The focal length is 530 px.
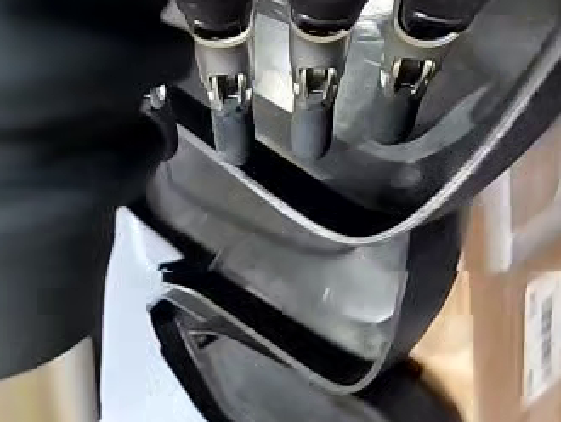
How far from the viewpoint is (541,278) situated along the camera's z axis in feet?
0.622

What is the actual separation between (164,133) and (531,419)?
20.4 cm

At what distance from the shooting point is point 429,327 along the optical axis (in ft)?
0.645

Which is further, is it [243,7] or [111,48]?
[243,7]

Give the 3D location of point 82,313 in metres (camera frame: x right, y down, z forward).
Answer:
(-0.025, 0.013, 0.067)

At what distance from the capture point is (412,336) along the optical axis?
0.647ft

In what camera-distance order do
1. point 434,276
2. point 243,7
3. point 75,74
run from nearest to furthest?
1. point 75,74
2. point 243,7
3. point 434,276

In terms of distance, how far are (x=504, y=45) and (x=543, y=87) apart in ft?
0.068

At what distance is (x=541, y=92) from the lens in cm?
14.0

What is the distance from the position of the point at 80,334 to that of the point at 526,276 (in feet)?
0.537

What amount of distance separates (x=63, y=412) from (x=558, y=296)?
0.589ft

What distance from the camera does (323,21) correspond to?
12.5 cm

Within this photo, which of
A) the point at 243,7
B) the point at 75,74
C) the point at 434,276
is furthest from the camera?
the point at 434,276

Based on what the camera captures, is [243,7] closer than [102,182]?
No

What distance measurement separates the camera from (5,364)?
0.063 meters

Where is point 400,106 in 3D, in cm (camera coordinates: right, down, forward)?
(3.2, -2.8, 14.4)

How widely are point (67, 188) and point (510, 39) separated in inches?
5.37

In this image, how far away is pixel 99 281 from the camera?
0.068 m

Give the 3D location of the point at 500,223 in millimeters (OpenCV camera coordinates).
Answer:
(74, 4, 180)

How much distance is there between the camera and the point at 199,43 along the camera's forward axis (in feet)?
0.426

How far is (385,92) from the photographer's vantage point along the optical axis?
0.141 m
